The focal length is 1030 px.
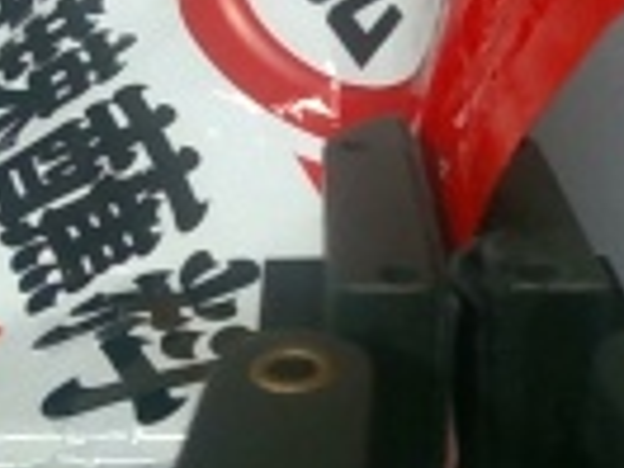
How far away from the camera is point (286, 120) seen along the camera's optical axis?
0.368 feet

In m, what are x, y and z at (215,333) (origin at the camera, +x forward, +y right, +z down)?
(0.098, -0.009, 0.009)

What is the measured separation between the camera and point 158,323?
10.1 cm

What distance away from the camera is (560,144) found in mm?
127

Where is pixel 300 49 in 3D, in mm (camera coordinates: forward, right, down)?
(116, -1, -21)

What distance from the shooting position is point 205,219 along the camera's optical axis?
108mm

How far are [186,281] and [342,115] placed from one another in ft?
0.078

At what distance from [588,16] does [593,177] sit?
0.046 meters

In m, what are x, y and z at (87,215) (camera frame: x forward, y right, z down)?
(0.117, -0.025, -0.002)

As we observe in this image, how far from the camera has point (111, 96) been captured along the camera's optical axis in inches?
5.12

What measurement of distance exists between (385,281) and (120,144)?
0.057 meters

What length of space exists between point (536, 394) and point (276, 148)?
0.046m

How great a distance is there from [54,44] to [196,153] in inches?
1.62

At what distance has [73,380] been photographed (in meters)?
0.100

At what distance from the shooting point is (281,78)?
0.116m

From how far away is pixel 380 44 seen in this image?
10.9 cm

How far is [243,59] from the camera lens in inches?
4.74
